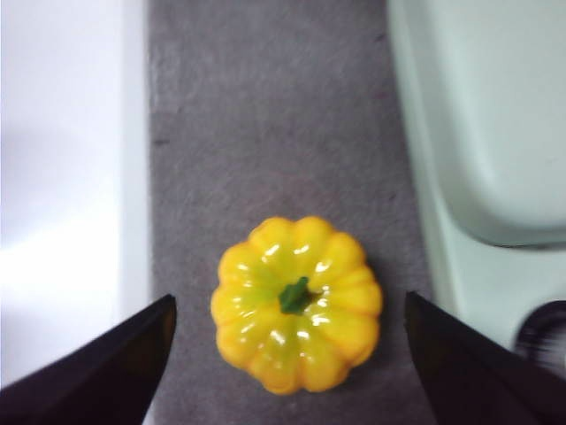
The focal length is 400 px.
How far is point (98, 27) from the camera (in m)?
0.262
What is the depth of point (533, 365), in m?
0.081
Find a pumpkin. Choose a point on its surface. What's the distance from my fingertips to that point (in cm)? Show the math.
Where the fingertips would meet: at (293, 307), depth ~ 12.3 cm
Pumpkin: at (297, 303), depth ~ 16.5 cm
Forward = object depth - fingertip depth = 16.5 - 12.3 = 4.2 cm
Right of the fingertips ~ 0.2 cm
Down from the fingertips ~ 0.8 cm
Straight-line distance = sqrt(forward**2 + right**2 + down**2) = sqrt(4.2**2 + 0.2**2 + 0.8**2) = 4.3 cm
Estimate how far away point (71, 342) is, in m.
0.215
